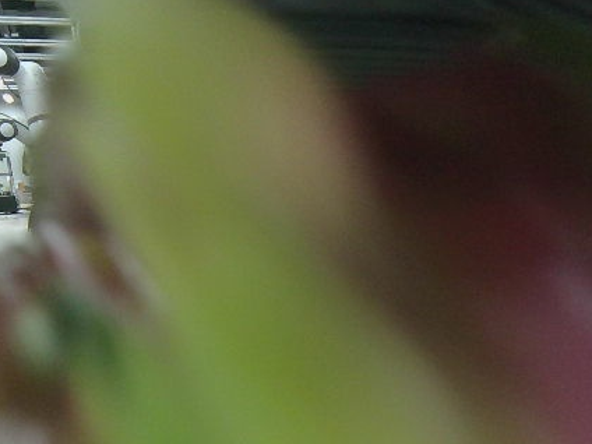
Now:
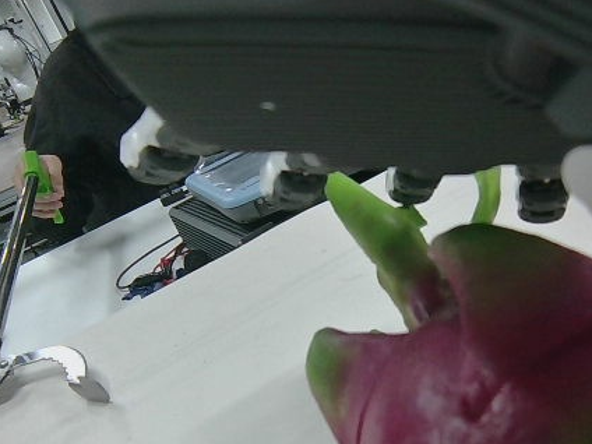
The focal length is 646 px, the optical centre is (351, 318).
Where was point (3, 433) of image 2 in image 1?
out of view
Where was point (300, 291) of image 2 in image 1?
hidden
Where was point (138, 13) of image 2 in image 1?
moved
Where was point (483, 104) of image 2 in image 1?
out of view
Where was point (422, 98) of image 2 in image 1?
out of view
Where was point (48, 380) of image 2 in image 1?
out of view
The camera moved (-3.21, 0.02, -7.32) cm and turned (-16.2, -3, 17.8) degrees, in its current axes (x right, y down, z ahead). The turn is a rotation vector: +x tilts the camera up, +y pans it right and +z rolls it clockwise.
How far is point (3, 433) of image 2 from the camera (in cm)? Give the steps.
Same point in image 1: out of view, so can't triangulate
Depth ≈ 39.5 cm
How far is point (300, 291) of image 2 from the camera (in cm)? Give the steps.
Same point in image 1: hidden, so can't triangulate
Depth ≈ 41.6 cm
